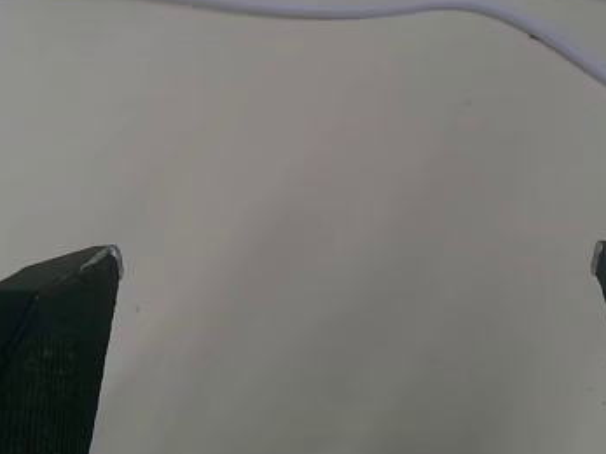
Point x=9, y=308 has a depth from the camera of 73 mm.
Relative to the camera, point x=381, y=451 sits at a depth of 177 mm.
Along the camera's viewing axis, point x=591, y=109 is 237 mm out.
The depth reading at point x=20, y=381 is 68 mm.
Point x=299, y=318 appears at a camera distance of 196 mm.
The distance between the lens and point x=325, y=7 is 256 mm.
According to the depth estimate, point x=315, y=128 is 231 mm from the camera.
